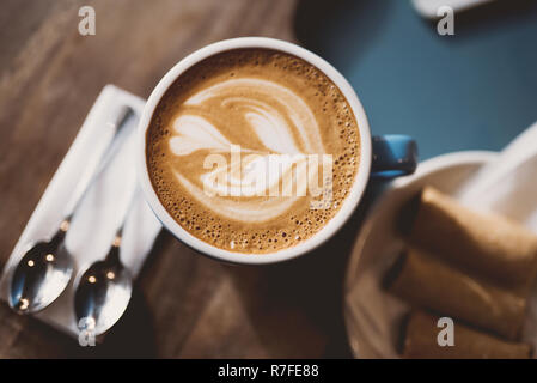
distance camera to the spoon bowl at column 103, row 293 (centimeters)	30.2
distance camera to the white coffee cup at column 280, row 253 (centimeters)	25.3
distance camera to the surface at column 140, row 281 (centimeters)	32.0
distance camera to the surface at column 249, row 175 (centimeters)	26.1
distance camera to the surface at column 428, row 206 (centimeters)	31.4
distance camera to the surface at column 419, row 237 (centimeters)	32.5
